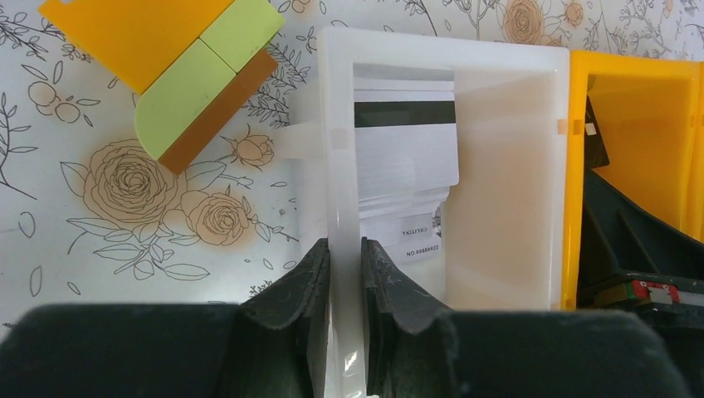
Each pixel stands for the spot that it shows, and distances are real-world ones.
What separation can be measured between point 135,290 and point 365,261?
121 millimetres

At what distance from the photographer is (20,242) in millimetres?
147

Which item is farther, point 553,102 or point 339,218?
point 553,102

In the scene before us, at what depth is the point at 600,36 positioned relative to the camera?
287 millimetres

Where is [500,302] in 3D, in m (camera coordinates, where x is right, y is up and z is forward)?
(0.083, -0.057, 0.202)

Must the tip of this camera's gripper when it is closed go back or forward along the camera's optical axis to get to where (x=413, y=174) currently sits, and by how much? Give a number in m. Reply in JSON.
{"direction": "forward", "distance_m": 0.045}

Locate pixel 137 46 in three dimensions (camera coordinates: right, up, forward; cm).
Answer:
(-8.0, 5.8, 13.0)

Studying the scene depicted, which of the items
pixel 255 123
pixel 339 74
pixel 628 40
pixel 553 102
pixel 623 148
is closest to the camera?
pixel 339 74

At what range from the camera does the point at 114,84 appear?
0.507 feet

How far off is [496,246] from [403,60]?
0.395 ft

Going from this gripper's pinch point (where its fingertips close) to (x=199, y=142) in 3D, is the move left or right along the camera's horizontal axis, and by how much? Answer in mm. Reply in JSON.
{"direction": "left", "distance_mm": 62}

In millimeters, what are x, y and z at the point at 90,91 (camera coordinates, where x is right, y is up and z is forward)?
(-113, 48, 151)

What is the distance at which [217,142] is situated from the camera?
0.575 feet

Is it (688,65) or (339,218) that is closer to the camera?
(339,218)

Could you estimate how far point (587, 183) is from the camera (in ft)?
0.715

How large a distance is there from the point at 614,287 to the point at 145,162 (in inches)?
9.19

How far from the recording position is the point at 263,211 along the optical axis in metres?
0.189

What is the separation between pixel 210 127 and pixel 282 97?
50 millimetres

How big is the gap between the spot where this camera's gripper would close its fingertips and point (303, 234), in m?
0.052

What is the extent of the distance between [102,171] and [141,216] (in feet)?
0.084

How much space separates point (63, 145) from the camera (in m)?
0.150

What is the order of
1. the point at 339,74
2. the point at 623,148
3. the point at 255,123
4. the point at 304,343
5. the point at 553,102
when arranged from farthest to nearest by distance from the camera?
the point at 623,148 → the point at 255,123 → the point at 553,102 → the point at 339,74 → the point at 304,343

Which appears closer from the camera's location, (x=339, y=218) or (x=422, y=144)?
(x=339, y=218)

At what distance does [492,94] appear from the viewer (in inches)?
7.38

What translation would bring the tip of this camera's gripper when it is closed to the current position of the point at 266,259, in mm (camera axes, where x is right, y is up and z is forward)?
(-45, -12, 43)

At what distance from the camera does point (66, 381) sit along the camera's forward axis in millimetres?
29
